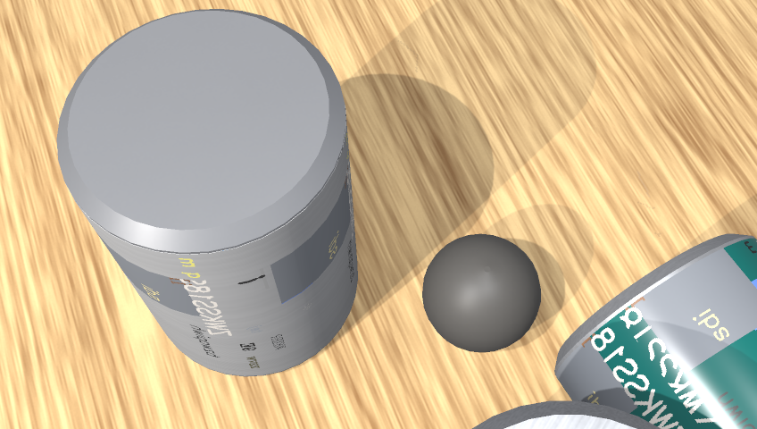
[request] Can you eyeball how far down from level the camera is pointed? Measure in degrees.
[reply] 63
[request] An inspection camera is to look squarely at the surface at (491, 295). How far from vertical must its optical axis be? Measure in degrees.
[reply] 23
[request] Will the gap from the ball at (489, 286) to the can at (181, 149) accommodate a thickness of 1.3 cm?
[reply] Yes
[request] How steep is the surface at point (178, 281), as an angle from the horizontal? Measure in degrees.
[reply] 90
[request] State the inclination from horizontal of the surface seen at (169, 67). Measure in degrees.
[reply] 0
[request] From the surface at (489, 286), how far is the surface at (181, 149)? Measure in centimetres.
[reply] 10.9
